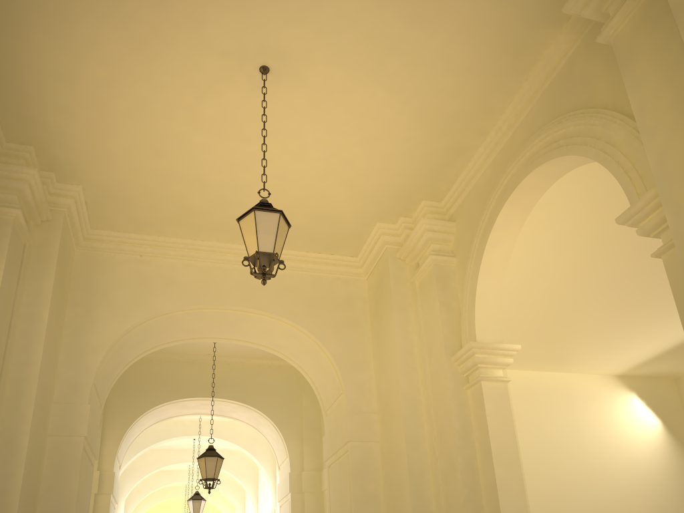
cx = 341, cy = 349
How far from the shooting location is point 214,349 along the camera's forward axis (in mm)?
12792

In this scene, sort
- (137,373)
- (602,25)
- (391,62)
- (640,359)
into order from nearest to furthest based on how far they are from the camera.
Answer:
(602,25) < (391,62) < (137,373) < (640,359)

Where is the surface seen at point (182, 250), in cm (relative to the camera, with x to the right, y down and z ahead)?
(-243, -152, 889)

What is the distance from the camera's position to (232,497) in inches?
972

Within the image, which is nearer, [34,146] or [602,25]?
[602,25]

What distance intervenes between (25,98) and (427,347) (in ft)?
18.2

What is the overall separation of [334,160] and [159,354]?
712 cm

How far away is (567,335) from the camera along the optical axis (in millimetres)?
13359

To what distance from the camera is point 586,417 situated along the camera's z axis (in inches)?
606

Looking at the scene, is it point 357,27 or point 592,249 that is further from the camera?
point 592,249

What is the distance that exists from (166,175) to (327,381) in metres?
3.95

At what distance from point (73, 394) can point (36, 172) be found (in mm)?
2825

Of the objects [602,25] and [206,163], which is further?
[206,163]

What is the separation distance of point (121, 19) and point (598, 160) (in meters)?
4.58

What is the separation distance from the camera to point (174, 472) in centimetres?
2442

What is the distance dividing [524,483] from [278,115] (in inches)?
205

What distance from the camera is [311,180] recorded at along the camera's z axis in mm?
7750

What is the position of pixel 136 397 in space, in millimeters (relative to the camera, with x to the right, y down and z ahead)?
(-4359, 1003, 12414)

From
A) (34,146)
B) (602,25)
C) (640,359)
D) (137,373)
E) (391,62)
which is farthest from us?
(640,359)

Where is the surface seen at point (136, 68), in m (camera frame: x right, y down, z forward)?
(-2.10, -2.88, 5.99)

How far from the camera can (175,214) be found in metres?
8.26

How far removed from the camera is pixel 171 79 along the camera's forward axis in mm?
6137

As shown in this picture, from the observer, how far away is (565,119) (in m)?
5.72
